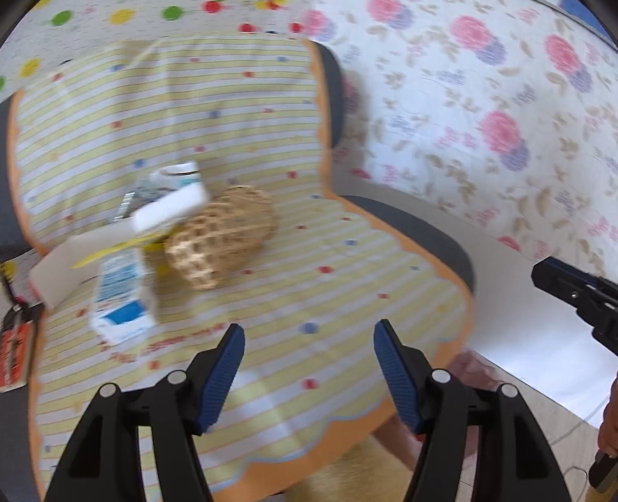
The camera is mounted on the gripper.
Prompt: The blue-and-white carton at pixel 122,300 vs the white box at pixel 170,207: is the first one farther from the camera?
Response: no

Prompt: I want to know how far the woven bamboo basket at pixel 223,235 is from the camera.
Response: Close to 9.8 inches.

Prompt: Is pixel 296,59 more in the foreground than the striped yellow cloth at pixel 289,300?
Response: no

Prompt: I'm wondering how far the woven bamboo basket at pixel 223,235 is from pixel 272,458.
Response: Somewhere around 8.4 inches.

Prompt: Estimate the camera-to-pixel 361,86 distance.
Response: It's about 24.4 inches away.

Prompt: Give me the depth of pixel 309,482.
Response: Around 7.8 inches.

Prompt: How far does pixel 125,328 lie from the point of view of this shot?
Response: About 7.5 inches.

